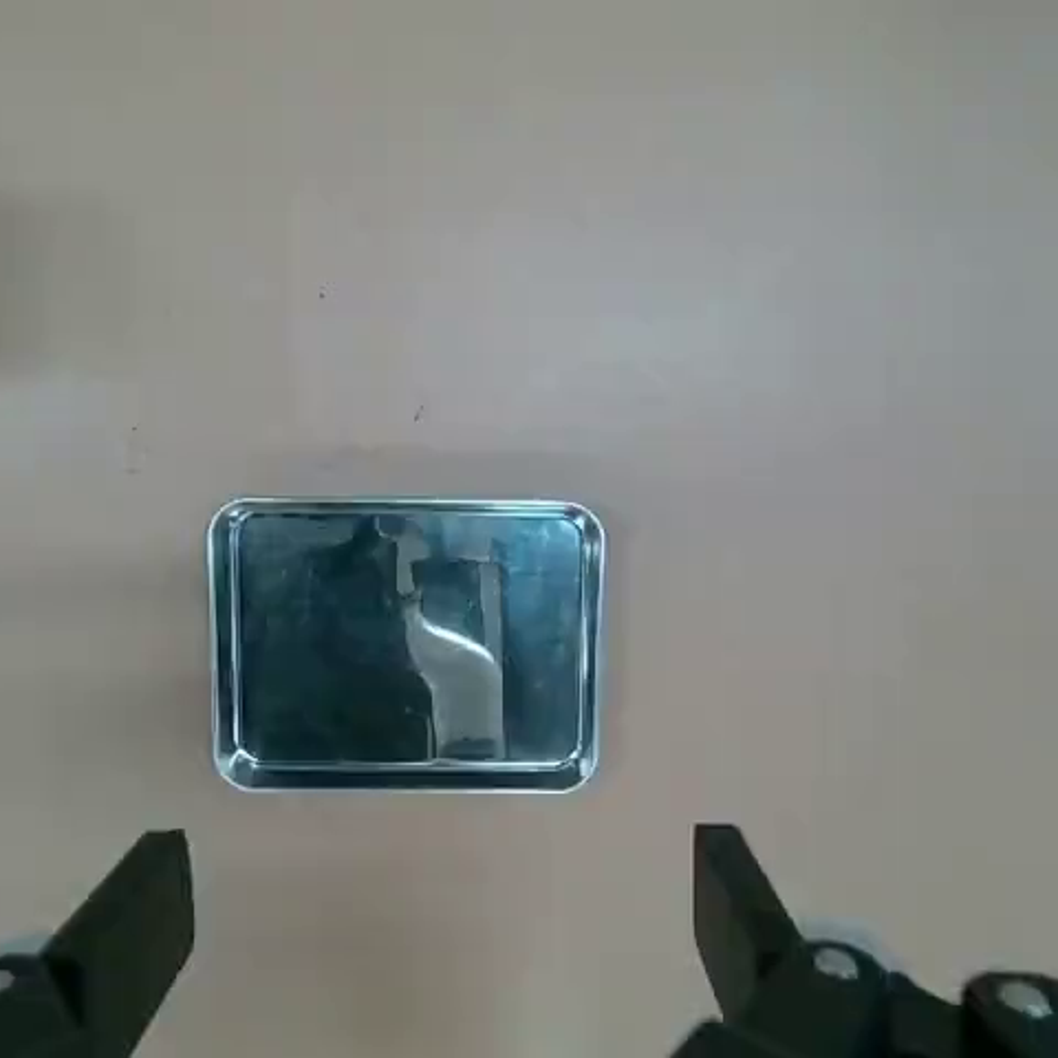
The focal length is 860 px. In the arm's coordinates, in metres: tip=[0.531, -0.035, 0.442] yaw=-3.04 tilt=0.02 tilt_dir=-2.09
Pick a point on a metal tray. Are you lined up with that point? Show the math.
Metal tray: pixel (408, 644)
Spot straight below the gripper: (479, 550)
Offset right in the picture: about -0.050 m
Offset up in the picture: about -0.066 m
Picture right, in the arm's axes = (cos(yaw), sin(yaw)) = (cos(-3.04), sin(-3.04)) = (-0.995, -0.101)
Picture up, in the arm's axes = (-sin(yaw), cos(yaw)) = (0.101, -0.995)
Move = offset right * picture right + offset up * picture up = -0.050 * (-0.995, -0.101) + (-0.066) * (0.101, -0.995) = (0.043, 0.071) m
Target = tip + move = (0.531, -0.035) + (0.043, 0.071) = (0.574, 0.036) m
Length of the move = sqrt(0.043^2 + 0.071^2) = 0.083 m
Lined up (within 0.02 m)? 0.083 >= 0.02, so no
